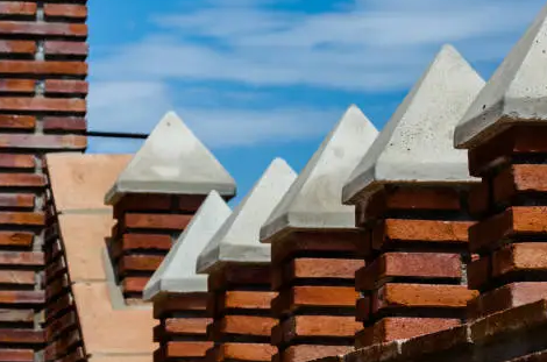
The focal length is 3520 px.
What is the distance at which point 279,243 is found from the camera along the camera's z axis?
12.2 m

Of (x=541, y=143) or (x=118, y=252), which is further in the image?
(x=118, y=252)

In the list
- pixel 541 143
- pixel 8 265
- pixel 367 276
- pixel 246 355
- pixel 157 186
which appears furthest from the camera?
pixel 8 265

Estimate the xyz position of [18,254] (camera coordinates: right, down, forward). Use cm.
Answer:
(-146, 42, 2005)

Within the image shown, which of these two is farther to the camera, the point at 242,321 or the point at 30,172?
the point at 30,172

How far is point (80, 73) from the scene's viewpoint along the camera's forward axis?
806 inches

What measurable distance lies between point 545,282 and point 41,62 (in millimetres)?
11679

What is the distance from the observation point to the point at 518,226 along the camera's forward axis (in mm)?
8899

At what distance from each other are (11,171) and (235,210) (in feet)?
22.2

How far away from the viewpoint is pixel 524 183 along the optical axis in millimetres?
8914

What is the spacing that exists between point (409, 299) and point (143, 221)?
279 inches

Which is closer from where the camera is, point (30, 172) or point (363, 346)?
point (363, 346)

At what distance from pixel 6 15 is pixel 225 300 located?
282 inches

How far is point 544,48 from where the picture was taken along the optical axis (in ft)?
30.0

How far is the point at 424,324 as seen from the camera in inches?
403

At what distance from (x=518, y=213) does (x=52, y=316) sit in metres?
10.7

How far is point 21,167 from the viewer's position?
66.4ft

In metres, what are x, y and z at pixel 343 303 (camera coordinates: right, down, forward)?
(0.24, 0.41, 11.87)

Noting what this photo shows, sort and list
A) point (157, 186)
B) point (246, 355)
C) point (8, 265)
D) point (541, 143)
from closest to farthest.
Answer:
point (541, 143) → point (246, 355) → point (157, 186) → point (8, 265)

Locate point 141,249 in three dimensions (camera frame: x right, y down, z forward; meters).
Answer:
(-0.65, 0.34, 17.39)

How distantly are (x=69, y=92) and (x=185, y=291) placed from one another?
533 cm

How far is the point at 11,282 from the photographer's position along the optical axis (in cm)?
2002

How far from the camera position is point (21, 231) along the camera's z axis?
20.1 meters
